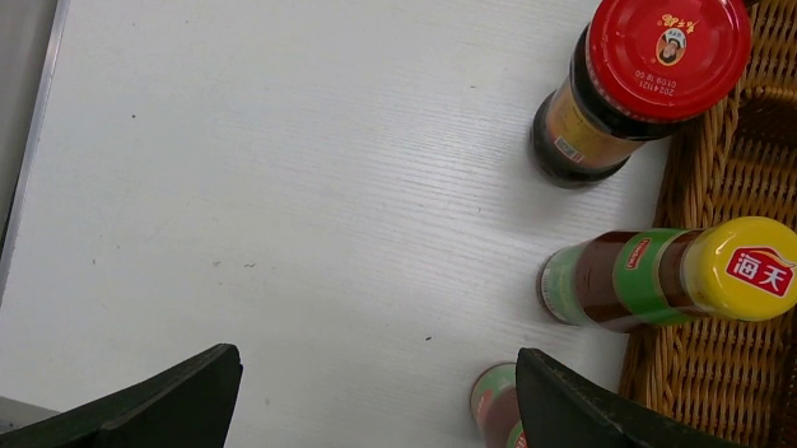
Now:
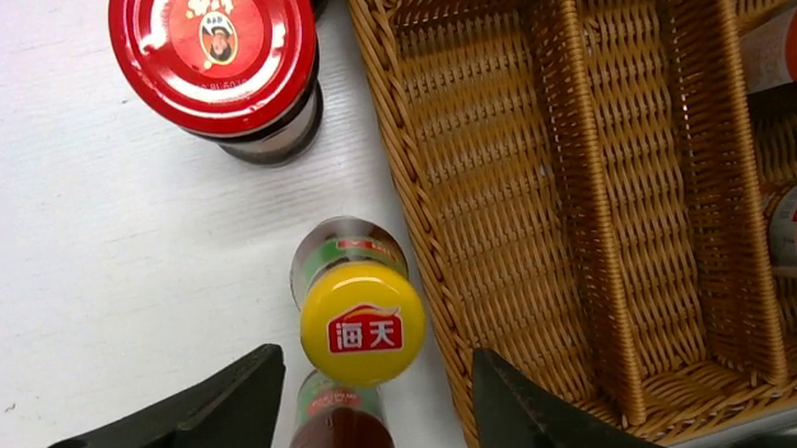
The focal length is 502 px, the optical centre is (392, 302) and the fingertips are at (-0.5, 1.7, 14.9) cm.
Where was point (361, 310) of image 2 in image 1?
[765, 251]
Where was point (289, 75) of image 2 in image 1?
[707, 93]
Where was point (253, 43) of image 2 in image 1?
[693, 61]
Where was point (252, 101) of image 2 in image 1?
[672, 98]
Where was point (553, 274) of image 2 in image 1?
[754, 392]
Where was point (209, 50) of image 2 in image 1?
[660, 51]
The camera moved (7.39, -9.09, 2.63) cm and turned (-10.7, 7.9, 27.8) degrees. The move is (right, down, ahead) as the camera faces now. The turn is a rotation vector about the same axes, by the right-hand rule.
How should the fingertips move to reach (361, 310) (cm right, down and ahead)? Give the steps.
Match in image 1: (765, 251)
Lens distortion: small
Corrected for the turn = (765, 251) rotated by (10.7, -7.9, -27.8) degrees = (604, 13)
Parallax in y = 13 - 310 = -297 px
Pixels from centre = 13 - 302 = -289 px
Depth = (focal length · move down - pixels from centre · move ahead) / parallax = (502 · (-9.09) - (-289) · 2.63) / (-297) = (-4563.18 - (-760.07)) / (-297) = -3803.11 / (-297) = 12.8 cm
Right of the camera = (x - centre x) · depth / focal length = (361 - 392) · 12.8 / 502 = -0.8 cm
Down from the camera = (y - centre y) · depth / focal length = (310 - 302) · 12.8 / 502 = 0.2 cm
Offset = (right, down, depth) - fingertips = (-0.8, 0.2, 12.8) - (-0.5, 1.7, 14.9) = (-0.3, -1.5, -2.1) cm
Between the fingers? no
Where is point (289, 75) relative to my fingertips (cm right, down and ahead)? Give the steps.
Match in image 1: (707, 93)
Lens distortion: small
Corrected for the turn = (707, 93) rotated by (10.7, -7.9, -27.8) degrees = (492, -127)
Parallax in x = 492 - 289 = 203 px
Pixels from centre = 492 - 392 = 100 px
Depth = (focal length · move right - pixels from centre · move ahead) / parallax = (502 · 7.39 - 100 · 2.63) / 203 = (3709.78 - 263) / 203 = 3446.78 / 203 = 17.0 cm
Right of the camera = (x - centre x) · depth / focal length = (289 - 392) · 17.0 / 502 = -3.5 cm
Down from the camera = (y - centre y) · depth / focal length = (75 - 302) · 17.0 / 502 = -7.7 cm
Offset = (right, down, depth) - fingertips = (-3.5, -7.7, 17.0) - (-0.5, 1.7, 14.9) = (-3.0, -9.4, 2.1) cm
Between the fingers? no
